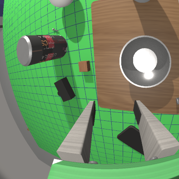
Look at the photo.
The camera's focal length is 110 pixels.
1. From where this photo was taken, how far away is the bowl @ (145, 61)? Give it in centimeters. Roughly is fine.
Approx. 20 cm
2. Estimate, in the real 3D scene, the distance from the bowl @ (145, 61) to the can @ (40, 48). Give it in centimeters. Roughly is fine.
Approx. 22 cm
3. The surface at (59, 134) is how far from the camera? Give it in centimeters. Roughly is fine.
Approx. 47 cm
